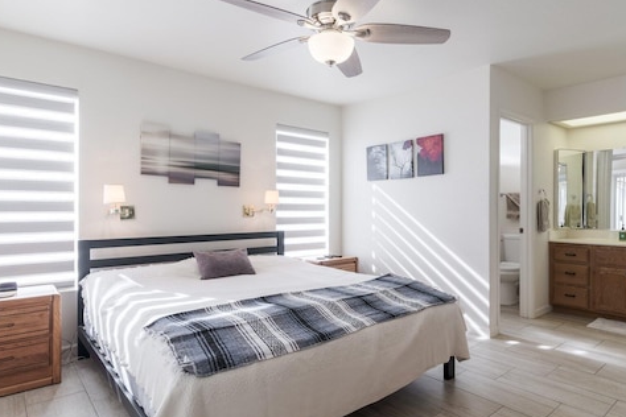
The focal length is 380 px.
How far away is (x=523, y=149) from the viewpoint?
4.43 metres

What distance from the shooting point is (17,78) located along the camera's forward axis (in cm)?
315

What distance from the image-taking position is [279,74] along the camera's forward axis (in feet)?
13.2

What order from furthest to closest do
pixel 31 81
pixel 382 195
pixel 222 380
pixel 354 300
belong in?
1. pixel 382 195
2. pixel 31 81
3. pixel 354 300
4. pixel 222 380

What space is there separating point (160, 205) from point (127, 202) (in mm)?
303

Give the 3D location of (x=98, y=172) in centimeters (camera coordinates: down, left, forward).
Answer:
(-33, 193, 350)

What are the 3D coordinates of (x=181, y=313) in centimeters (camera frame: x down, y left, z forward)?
(58, 72, 211)

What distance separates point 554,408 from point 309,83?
3.68m

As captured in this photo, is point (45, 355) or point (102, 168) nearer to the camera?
point (45, 355)

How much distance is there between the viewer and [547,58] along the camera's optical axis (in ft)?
11.7

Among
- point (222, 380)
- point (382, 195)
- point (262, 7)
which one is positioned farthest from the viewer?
point (382, 195)

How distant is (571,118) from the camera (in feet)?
14.4

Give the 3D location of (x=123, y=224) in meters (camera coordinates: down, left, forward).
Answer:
(0.16, 1.77, 3.63)

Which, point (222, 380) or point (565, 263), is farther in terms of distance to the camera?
point (565, 263)

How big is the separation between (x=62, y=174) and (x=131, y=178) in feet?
1.78

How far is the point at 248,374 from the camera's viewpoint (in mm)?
1666

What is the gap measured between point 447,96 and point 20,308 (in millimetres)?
4216

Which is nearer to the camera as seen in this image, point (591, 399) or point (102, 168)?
point (591, 399)

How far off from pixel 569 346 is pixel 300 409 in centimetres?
295

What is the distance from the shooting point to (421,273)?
438 centimetres

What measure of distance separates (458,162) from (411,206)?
764 mm

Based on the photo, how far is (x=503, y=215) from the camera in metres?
5.76

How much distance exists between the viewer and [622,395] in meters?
2.56
